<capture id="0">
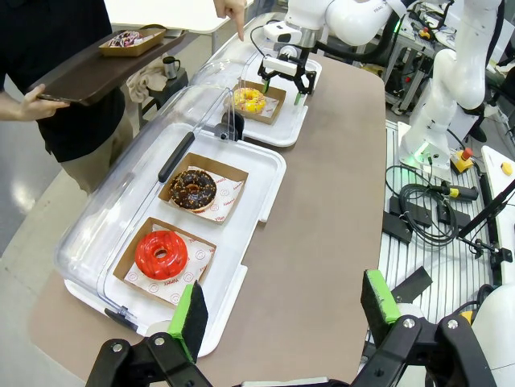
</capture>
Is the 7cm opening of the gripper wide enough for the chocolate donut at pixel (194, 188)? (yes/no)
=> No
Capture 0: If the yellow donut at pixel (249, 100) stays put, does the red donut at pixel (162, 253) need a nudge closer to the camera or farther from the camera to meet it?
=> Farther
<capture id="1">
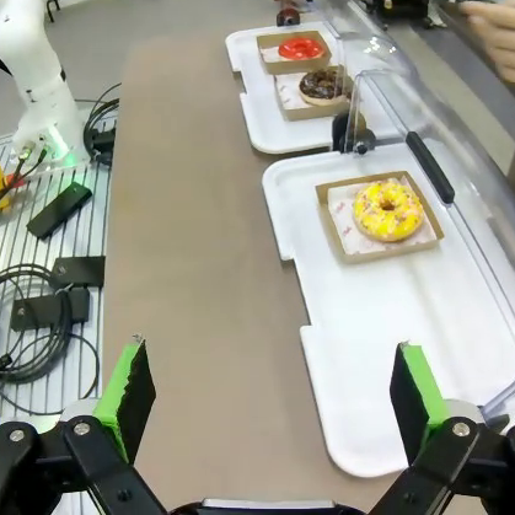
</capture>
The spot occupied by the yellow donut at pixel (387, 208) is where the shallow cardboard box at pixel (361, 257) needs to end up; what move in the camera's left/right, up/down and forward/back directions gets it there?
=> 5.0cm right, 6.5cm up, 4.3cm forward
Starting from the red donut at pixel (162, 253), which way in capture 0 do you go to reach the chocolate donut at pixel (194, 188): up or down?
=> Up
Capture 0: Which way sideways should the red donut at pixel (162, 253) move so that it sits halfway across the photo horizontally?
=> Right
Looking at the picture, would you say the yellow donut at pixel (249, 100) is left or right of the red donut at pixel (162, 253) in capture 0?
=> Right
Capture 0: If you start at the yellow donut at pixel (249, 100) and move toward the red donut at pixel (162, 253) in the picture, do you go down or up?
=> Down
